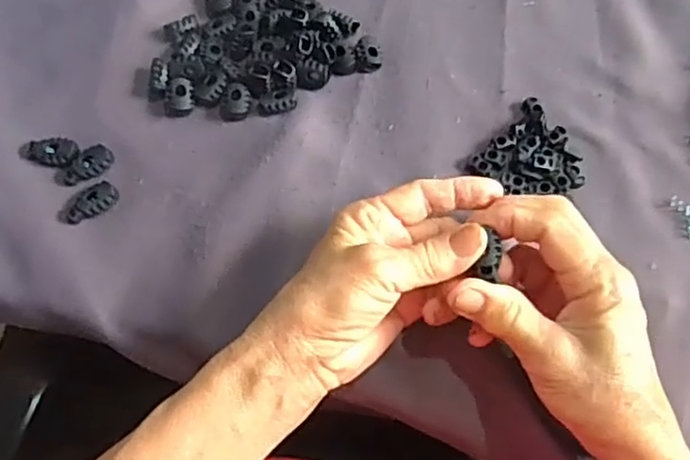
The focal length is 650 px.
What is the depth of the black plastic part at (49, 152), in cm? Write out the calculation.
Endpoints: (19, 151), (80, 151)
Actual size ≈ 3.6 cm
Apparent size = 80 − 19 = 61 px
Depth = focal length × actual size ÷ apparent size = 650 × 3.6 ÷ 61 = 38.4 cm
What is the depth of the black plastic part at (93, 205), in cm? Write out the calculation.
Endpoints: (59, 216), (118, 191)
Actual size ≈ 3.6 cm
Apparent size = √((118 − 59)² + (216 − 191)²) = 64 px
Depth = focal length × actual size ÷ apparent size = 650 × 3.6 ÷ 64 = 36.6 cm
